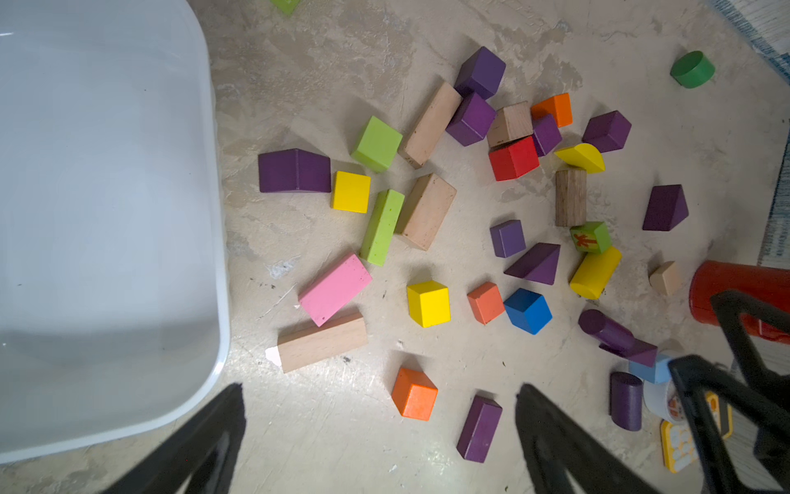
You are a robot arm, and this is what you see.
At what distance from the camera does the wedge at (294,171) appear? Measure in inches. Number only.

8.1

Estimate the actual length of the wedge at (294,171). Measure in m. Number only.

0.055

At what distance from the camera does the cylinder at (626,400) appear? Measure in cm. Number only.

34.5

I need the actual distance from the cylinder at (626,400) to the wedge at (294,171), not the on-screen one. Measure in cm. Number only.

46.1

